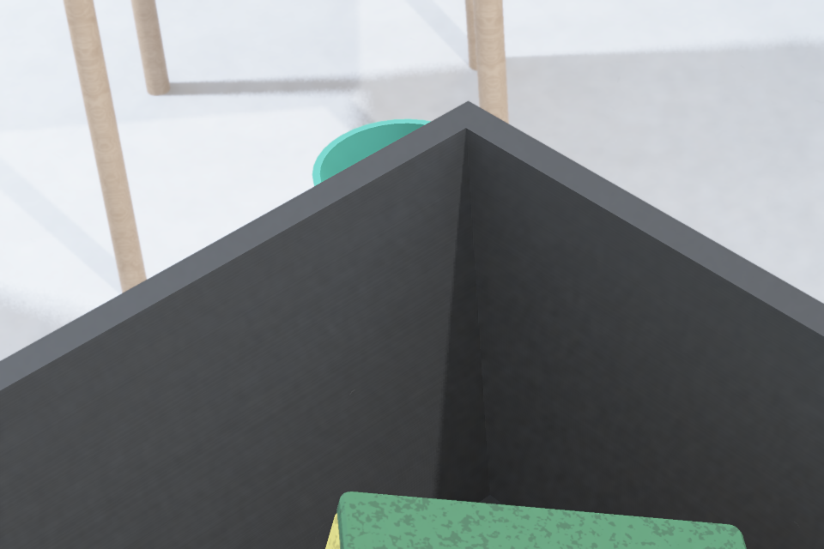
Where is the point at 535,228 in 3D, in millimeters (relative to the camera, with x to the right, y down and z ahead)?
(40, -15, 673)

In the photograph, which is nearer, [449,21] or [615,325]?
[615,325]

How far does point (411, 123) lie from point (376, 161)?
153 mm

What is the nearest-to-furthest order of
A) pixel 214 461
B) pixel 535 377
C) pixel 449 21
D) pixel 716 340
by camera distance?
pixel 716 340
pixel 214 461
pixel 535 377
pixel 449 21

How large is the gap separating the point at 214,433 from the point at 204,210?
63.47 inches

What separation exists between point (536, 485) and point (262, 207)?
1.529 m

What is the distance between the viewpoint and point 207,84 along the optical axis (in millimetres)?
2455

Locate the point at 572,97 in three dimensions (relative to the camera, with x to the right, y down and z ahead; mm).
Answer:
(183, -202, 2381)

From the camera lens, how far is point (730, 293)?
609 millimetres

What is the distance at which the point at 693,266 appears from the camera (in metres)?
0.616

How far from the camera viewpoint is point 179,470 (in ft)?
2.158

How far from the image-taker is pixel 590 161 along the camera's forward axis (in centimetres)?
228.1

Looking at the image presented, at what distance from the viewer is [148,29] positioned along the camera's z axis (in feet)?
7.832

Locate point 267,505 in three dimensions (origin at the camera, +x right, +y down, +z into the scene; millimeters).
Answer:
(-48, 77, 695)

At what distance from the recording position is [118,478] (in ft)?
2.100

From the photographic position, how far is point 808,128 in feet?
7.550

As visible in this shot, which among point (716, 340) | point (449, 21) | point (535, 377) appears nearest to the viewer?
point (716, 340)

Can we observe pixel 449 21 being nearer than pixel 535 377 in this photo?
No

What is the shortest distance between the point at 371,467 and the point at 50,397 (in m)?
0.153

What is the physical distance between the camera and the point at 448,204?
68.8 centimetres

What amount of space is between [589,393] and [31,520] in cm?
19.0

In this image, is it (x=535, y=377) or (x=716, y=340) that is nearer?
(x=716, y=340)

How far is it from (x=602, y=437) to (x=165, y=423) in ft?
0.497
